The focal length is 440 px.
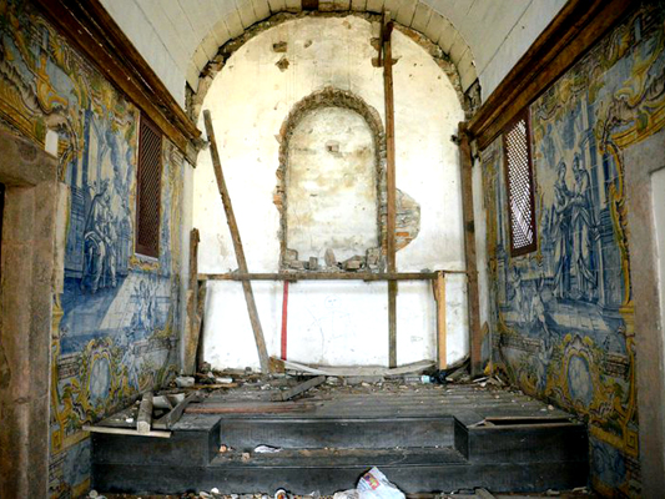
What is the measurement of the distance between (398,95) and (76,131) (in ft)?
15.0

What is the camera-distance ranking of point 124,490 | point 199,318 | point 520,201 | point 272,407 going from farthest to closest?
1. point 199,318
2. point 520,201
3. point 272,407
4. point 124,490

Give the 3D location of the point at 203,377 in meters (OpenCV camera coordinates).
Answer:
(-1.69, 1.68, 5.71)

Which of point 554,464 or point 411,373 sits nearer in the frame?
point 554,464

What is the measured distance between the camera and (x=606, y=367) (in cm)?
344

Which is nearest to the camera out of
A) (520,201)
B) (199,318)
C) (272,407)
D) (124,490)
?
(124,490)

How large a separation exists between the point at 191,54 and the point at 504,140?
4.23 meters

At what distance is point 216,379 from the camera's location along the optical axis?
5662mm

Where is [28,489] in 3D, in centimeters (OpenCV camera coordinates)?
(-198, 156, 279)

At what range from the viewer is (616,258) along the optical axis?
3.34m

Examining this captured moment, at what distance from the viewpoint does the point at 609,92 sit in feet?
11.3

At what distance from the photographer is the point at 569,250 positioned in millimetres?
3981

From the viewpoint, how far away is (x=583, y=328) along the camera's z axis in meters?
3.76

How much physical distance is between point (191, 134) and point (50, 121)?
2.98 metres

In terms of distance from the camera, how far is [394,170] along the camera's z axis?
21.0 feet

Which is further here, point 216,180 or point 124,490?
point 216,180

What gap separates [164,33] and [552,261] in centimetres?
485

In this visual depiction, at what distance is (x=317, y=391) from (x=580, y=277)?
302 cm

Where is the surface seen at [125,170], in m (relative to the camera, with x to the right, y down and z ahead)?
(-2.07, -0.79, 4.32)

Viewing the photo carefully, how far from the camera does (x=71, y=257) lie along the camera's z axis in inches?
131

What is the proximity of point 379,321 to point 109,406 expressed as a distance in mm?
3601

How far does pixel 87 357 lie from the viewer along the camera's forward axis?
3528 mm

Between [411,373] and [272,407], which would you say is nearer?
[272,407]
